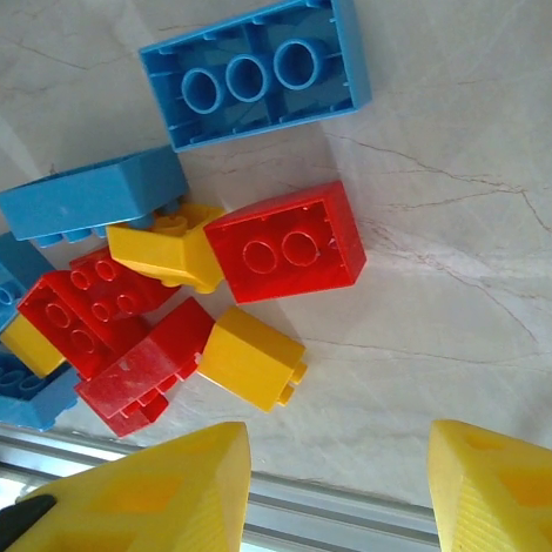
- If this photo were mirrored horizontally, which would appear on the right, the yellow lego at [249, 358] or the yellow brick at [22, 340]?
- the yellow brick
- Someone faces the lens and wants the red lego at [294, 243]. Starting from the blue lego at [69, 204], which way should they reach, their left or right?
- left
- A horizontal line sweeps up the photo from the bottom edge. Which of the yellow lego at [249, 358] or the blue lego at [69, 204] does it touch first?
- the yellow lego
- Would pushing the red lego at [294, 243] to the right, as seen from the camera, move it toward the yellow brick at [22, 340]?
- no
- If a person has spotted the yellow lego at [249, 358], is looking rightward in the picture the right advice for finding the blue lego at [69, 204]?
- no
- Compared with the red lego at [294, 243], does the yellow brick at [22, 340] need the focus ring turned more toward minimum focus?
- no
